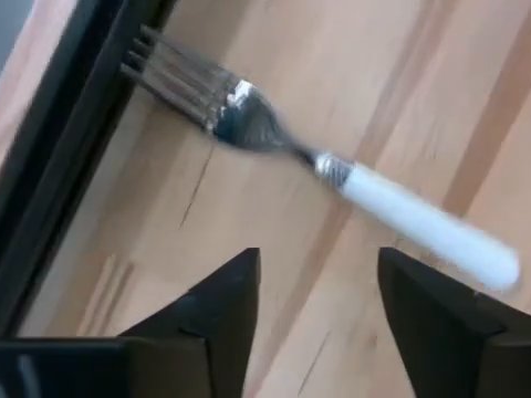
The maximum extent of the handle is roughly 77 mm.
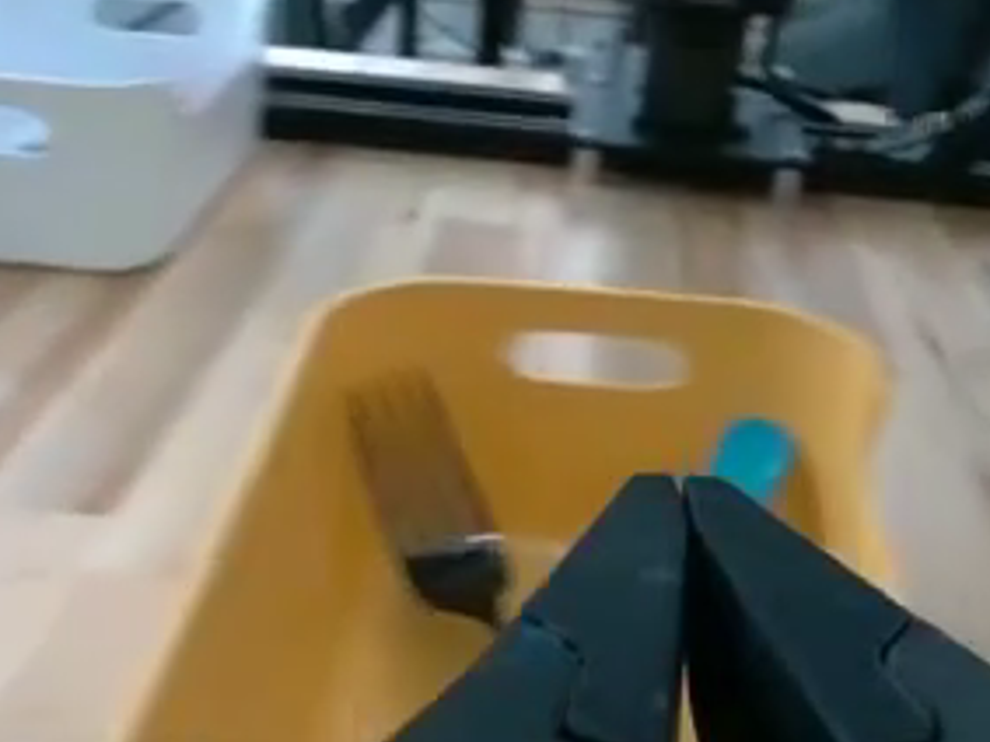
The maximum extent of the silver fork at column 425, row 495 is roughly 70 mm.
